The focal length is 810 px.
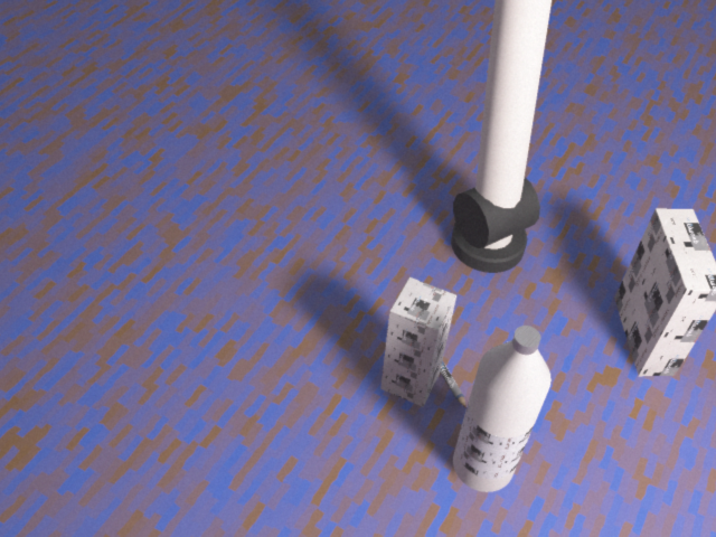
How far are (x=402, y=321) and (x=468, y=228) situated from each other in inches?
12.92

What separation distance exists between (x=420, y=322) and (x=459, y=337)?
245 mm

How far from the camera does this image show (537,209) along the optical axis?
1330 mm

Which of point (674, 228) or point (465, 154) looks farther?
point (465, 154)

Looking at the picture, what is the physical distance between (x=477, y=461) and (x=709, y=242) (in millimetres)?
685

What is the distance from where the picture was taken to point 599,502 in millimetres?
1117

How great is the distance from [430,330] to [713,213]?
0.742 m

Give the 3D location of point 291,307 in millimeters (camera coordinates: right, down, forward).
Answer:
(-107, 63, 1316)

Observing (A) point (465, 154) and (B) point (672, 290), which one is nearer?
(B) point (672, 290)

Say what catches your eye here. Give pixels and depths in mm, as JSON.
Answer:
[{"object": "bottle", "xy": [501, 412], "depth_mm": 962}, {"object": "box", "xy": [668, 292], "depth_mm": 1148}, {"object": "marker", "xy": [452, 384], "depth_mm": 1219}]

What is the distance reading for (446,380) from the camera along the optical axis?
1226mm

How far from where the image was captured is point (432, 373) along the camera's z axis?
1159mm

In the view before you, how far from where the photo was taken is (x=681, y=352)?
120.9 cm

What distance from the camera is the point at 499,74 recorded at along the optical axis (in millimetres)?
1142

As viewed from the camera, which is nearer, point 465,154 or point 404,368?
point 404,368

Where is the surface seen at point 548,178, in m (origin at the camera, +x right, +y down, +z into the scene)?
(0.366, -0.173, 1.541)

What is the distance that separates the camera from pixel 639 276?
1251mm

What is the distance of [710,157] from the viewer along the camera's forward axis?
5.259ft
